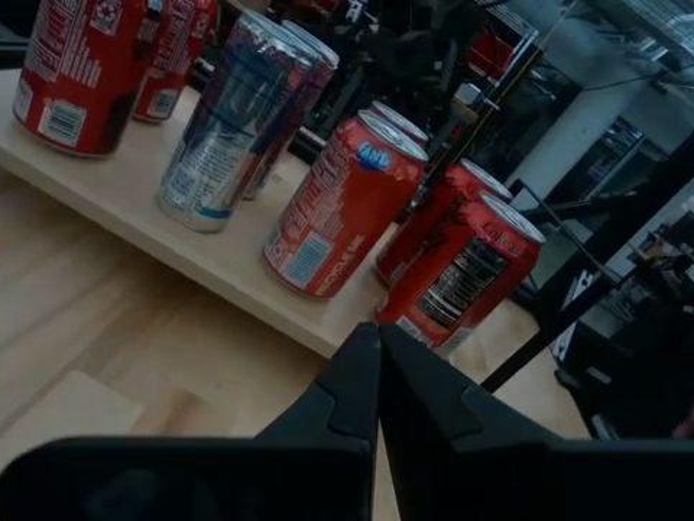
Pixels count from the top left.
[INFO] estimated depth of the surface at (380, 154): 0.277 meters
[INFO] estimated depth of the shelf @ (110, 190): 0.303 meters
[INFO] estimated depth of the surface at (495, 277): 0.301 meters
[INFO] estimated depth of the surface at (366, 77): 0.584 meters
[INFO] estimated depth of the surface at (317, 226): 0.299 meters
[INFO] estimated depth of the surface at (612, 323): 0.864 meters
